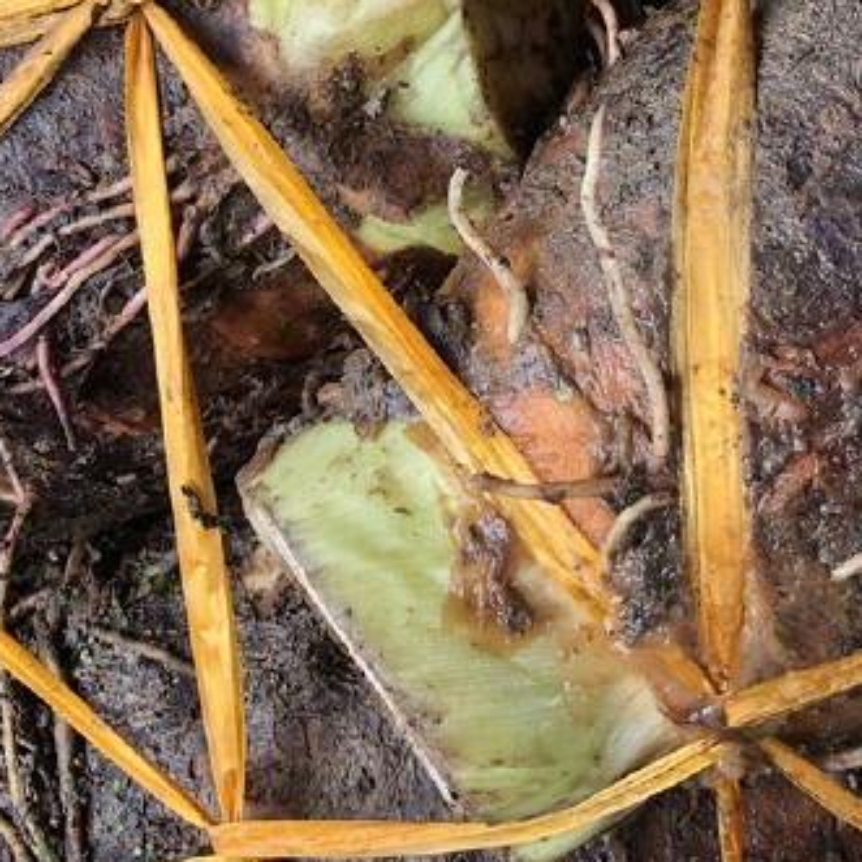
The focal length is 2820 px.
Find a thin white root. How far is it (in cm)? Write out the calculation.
Location: (621, 300)
Opposite edges: (595, 115), (665, 462)
Span in the image = √((665 − 595)² + (462 − 115)²) = 354 px
Physical span ≈ 4.9 cm
Depth = focal length × physical span ÷ span in the image = 2820 × 4.9 ÷ 354 = 39.0 cm
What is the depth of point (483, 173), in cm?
43.3
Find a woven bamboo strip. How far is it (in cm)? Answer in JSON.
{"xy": [720, 261], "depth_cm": 38.6}
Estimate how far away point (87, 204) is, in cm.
42.2
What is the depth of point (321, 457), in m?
0.421
